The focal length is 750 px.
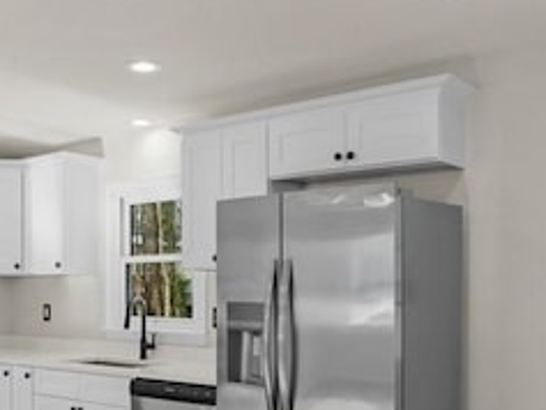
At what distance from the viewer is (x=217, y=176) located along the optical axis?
4271mm

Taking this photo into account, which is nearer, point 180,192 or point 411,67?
point 411,67

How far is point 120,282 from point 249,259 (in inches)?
77.2

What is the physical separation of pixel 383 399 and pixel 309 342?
1.37 ft

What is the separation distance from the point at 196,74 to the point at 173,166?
3.98ft

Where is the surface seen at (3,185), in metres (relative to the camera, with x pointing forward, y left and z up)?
(5.37, 1.98, 0.15)

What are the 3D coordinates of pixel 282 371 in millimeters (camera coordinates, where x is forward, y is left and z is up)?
(3321, -38, -749)

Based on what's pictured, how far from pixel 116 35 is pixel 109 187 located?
223 cm

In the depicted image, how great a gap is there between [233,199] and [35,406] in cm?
200

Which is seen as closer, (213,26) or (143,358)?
(213,26)

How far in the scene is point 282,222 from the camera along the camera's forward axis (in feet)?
11.3

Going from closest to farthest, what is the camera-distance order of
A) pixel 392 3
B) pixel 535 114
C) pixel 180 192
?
pixel 392 3
pixel 535 114
pixel 180 192

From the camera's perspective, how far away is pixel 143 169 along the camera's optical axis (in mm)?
5199

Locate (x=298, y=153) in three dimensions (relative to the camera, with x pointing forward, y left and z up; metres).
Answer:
(3.97, -0.12, 0.25)

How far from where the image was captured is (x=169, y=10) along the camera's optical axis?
3.05 m

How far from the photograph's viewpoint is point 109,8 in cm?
300

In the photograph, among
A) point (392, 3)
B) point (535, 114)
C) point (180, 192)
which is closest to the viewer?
point (392, 3)

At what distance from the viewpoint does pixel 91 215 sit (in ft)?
17.6

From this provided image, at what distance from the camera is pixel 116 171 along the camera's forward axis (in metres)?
5.37

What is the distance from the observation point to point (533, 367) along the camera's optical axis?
351 cm

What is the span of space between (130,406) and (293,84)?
6.50ft

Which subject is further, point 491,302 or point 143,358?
point 143,358

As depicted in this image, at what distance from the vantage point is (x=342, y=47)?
3561 mm
